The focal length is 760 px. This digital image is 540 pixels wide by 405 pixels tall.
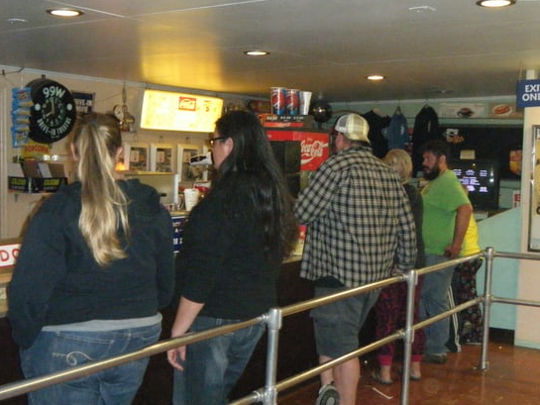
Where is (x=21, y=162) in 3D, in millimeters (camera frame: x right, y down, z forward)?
(-2479, -393, 7689)

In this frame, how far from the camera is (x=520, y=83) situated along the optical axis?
19.5 feet

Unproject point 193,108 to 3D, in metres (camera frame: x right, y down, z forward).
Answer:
(-0.94, -1.16, 9.46)

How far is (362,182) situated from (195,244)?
1.24 metres

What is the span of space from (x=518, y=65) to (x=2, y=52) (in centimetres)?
425

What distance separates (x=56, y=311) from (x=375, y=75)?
5432mm

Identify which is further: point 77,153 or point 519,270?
point 519,270

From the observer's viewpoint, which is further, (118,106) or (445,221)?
(118,106)

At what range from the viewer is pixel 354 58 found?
19.9ft

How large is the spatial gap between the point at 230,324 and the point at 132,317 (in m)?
0.43

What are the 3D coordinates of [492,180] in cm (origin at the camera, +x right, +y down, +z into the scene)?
(273, -27, 925)

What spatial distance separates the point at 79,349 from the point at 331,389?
2050mm

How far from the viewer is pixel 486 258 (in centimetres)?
501

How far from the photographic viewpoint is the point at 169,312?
12.1ft

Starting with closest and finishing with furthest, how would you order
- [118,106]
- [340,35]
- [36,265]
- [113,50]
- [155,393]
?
[36,265]
[155,393]
[340,35]
[113,50]
[118,106]

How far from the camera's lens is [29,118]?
7.51 meters

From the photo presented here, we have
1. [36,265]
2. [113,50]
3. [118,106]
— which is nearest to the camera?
[36,265]

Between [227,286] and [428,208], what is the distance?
2906 millimetres

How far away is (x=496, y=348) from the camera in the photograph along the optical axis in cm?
611

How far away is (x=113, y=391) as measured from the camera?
7.90 ft

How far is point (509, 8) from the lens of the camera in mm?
3869

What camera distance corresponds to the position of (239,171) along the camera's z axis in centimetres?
287
